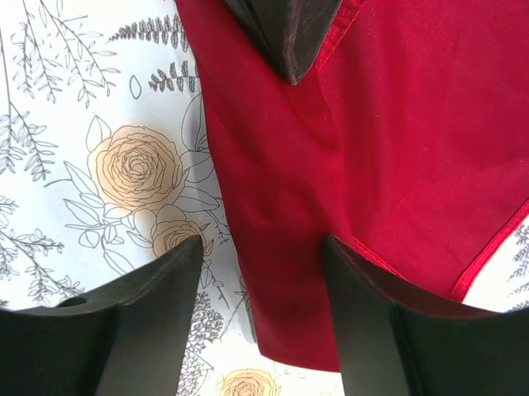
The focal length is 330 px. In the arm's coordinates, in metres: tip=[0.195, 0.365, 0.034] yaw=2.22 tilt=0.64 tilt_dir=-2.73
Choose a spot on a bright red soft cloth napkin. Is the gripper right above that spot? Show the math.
Bright red soft cloth napkin: pixel (393, 152)
Spot straight below the gripper: (260, 240)
Offset right in the picture: about 0.071 m
Offset up in the picture: about 0.039 m
Picture right, in the arm's axes = (cos(yaw), sin(yaw)) = (cos(2.22), sin(2.22)) = (-0.605, 0.797)
Picture up, in the arm's axes = (-sin(yaw), cos(yaw)) = (-0.797, -0.605)
Move = offset right * picture right + offset up * picture up = 0.071 * (-0.605, 0.797) + 0.039 * (-0.797, -0.605) = (-0.074, 0.033) m
Target = tip + move = (0.195, 0.365) + (-0.074, 0.033) = (0.121, 0.398) m
Distance to move = sqrt((-0.074)^2 + 0.033^2) = 0.081 m
Lined up (within 0.02 m)? 0.081 >= 0.02, so no
